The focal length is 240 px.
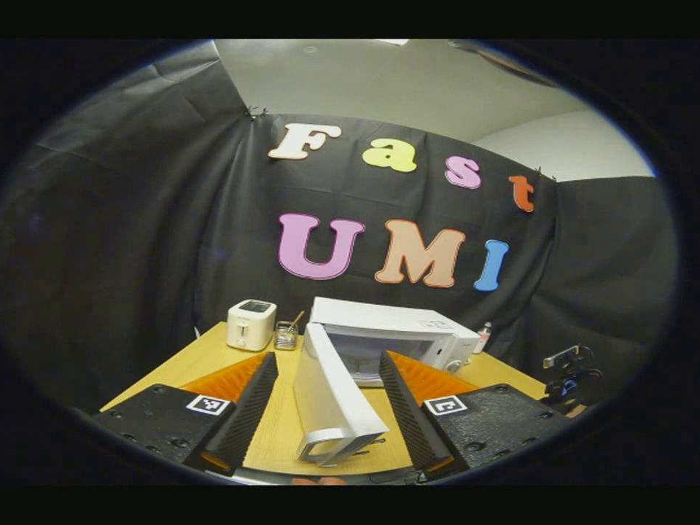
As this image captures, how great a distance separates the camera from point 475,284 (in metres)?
0.88

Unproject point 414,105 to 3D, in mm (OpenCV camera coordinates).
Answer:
(413, -1077, 1063)

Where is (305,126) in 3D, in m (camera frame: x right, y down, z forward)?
(-0.165, -0.627, 0.780)

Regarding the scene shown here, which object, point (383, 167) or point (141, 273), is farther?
point (383, 167)

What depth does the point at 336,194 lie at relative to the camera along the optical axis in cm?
82.4

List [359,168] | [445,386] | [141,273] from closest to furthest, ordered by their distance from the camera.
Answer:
[445,386] → [141,273] → [359,168]

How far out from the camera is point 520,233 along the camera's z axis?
0.89 metres

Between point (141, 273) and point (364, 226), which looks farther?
point (364, 226)

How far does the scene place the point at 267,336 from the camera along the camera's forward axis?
2.287 ft

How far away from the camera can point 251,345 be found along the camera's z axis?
61.7 centimetres

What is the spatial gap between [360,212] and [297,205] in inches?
9.16

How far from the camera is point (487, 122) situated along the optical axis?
41.15 inches

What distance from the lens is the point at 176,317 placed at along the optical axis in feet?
2.31

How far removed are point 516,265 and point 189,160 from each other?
1405mm

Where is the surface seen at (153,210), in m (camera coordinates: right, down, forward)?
(-0.608, -0.195, 0.518)

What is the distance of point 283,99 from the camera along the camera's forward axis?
907mm

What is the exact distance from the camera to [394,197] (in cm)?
84.6

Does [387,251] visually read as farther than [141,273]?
Yes

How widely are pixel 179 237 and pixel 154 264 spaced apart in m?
0.15

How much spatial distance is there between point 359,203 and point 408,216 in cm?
19.8

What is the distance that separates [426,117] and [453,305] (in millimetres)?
1174

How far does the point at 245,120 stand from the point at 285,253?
2.319 feet

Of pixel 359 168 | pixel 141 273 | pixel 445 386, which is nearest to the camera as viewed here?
pixel 445 386
